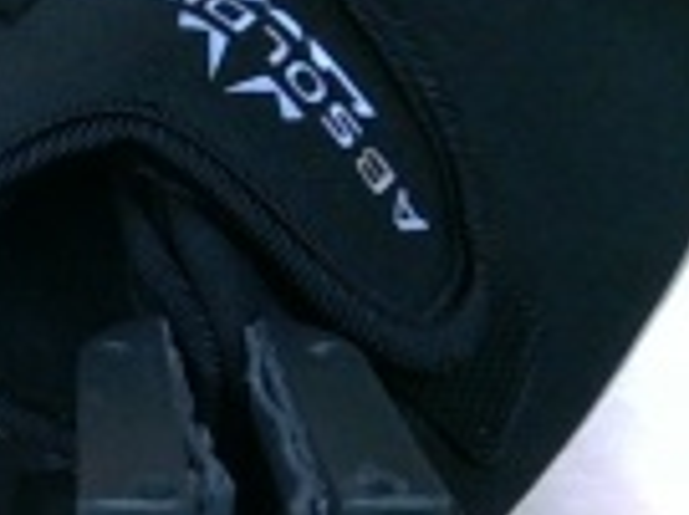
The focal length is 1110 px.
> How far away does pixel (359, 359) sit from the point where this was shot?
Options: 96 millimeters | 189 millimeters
96 millimeters
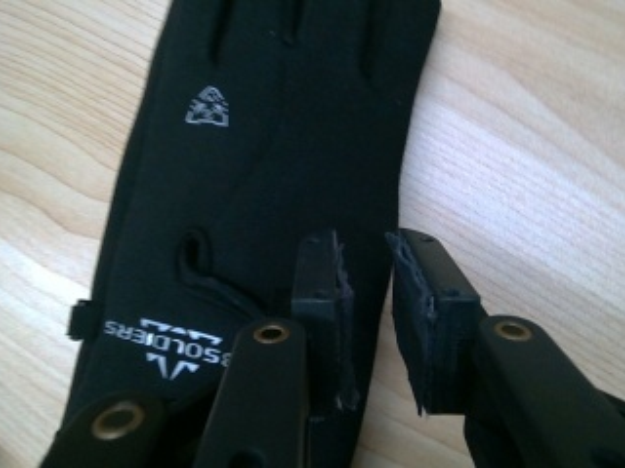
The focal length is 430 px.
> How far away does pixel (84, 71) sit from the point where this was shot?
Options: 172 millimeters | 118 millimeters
172 millimeters
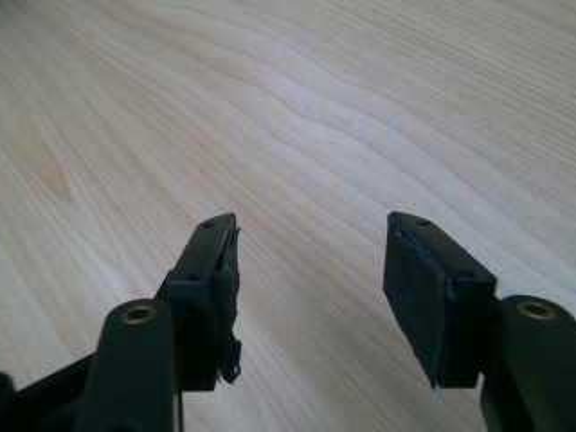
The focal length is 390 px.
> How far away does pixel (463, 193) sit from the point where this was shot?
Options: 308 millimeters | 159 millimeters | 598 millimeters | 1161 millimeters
159 millimeters
